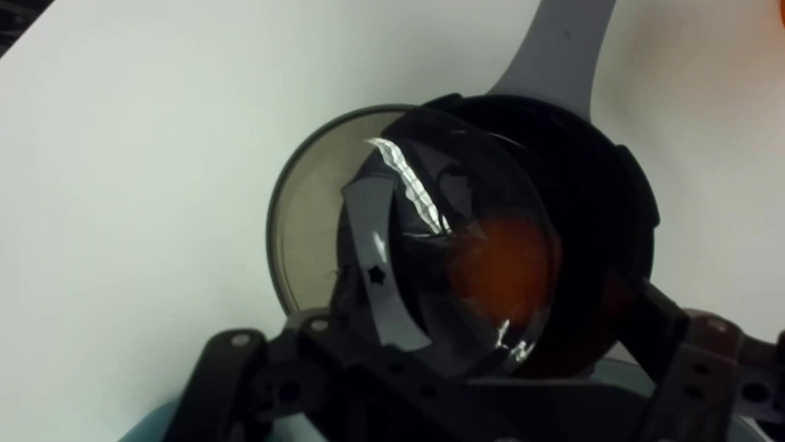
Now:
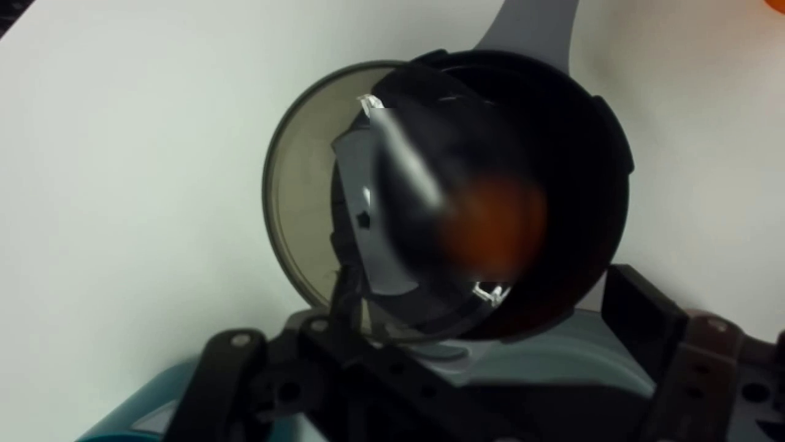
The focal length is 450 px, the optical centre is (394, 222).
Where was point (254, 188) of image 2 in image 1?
[255, 219]
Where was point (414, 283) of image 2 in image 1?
[424, 340]
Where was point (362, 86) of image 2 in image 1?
[372, 129]
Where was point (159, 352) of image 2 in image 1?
[155, 385]
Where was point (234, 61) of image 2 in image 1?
[237, 89]
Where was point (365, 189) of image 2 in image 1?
[376, 235]
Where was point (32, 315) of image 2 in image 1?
[24, 345]
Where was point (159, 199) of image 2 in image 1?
[157, 228]
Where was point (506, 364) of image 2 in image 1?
hidden
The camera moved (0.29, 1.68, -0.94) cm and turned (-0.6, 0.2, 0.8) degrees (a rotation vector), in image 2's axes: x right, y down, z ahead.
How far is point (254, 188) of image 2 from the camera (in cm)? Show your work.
Same point in image 1: (255, 219)
Lens distortion: small
With the camera's turn undone = (255, 219) rotated by (0.6, -0.2, -0.8) degrees = (253, 216)
Shift in y = 216 − 188 = 28 px
Pixels from centre = 216 − 222 = -6 px
Depth = (focal length × move down − pixels from centre × move ahead) / shift = (450 × 1.68 − (-6) × (-0.94)) / 28 = (756 − 5.64) / 28 = 750.36 / 28 = 26.8 cm
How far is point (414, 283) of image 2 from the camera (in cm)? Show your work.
Same point in image 1: (424, 340)
Lens distortion: small
With the camera's turn undone = (424, 340) rotated by (0.6, -0.2, -0.8) degrees = (424, 335)
Shift in y = 335 − 283 = 52 px
Pixels from centre = 335 − 222 = 113 px
Depth = (focal length × move down − pixels from centre × move ahead) / shift = (450 × 1.68 − 113 × (-0.94)) / 52 = (756 − (-106.22)) / 52 = 862.22 / 52 = 16.6 cm
